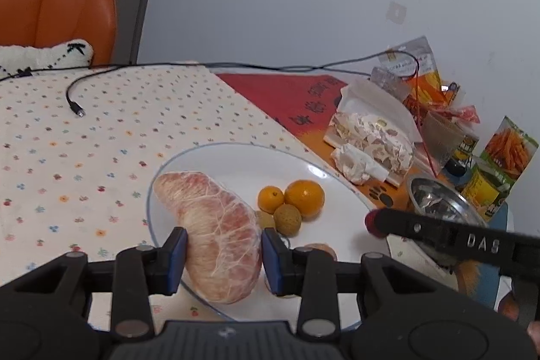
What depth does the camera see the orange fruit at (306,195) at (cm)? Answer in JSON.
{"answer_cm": 27.9}
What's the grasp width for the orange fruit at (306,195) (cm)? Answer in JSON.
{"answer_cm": 3.7}
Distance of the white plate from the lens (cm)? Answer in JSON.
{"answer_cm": 31.3}
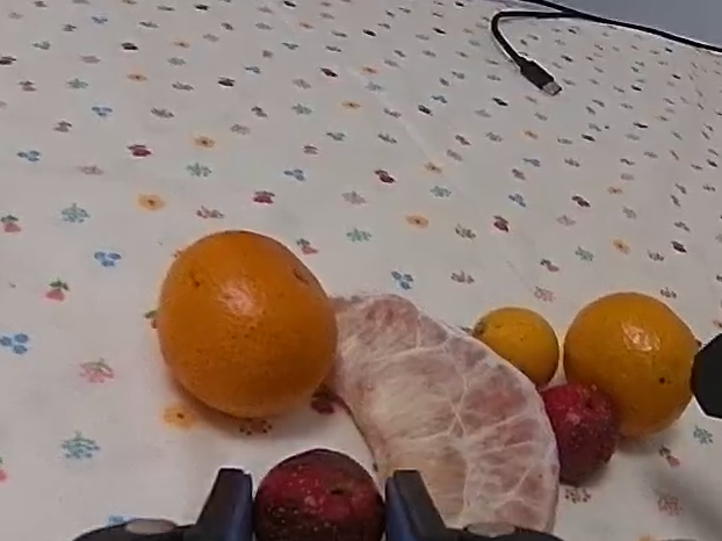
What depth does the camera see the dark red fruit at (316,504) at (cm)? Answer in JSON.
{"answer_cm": 14.7}
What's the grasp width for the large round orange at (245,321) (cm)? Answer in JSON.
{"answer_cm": 3.9}
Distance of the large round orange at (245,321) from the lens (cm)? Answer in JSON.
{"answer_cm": 17.9}
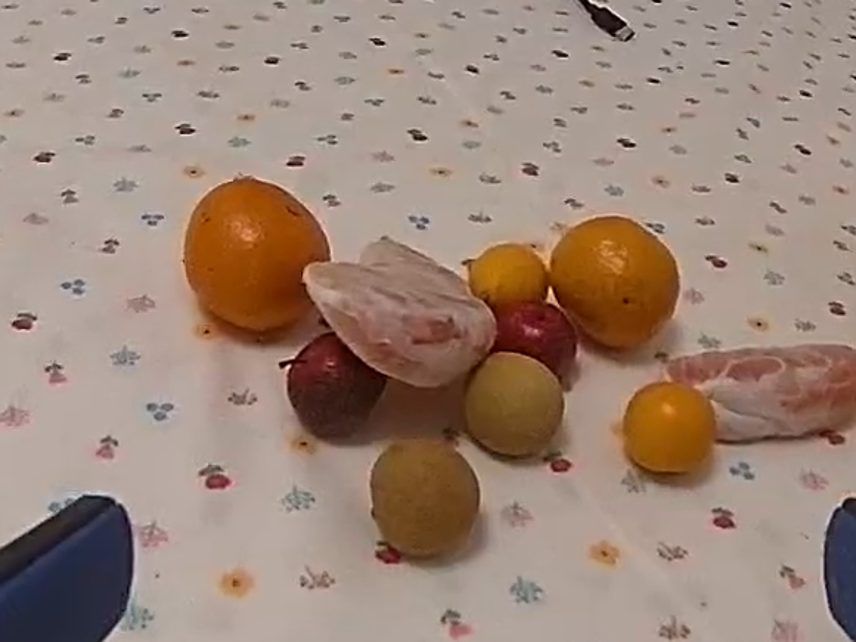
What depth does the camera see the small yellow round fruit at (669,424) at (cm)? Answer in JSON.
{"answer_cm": 27.7}
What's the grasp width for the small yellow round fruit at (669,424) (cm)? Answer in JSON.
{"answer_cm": 2.4}
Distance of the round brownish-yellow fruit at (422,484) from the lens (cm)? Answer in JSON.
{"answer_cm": 24.1}
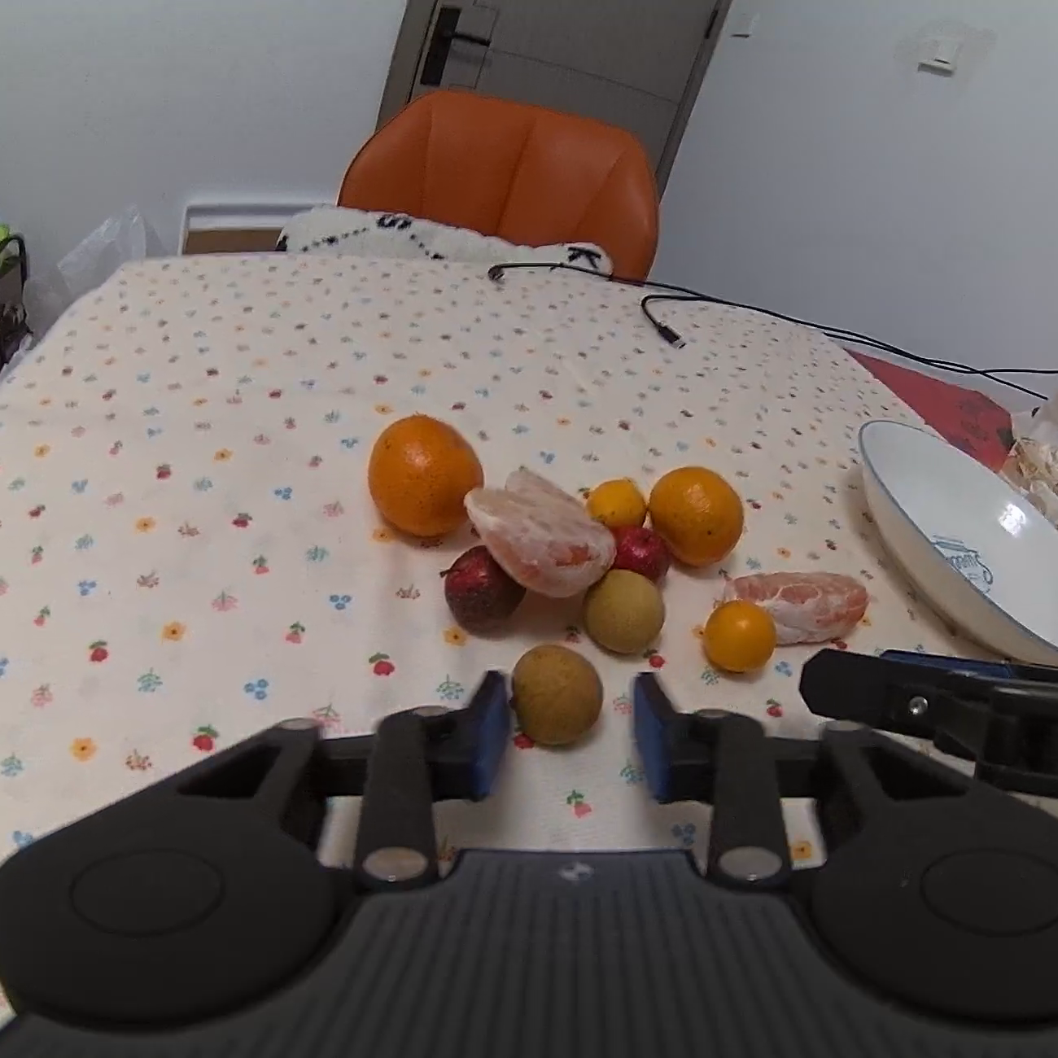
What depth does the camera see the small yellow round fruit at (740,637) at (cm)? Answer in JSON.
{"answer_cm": 19.3}
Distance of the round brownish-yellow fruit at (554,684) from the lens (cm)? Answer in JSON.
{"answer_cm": 15.5}
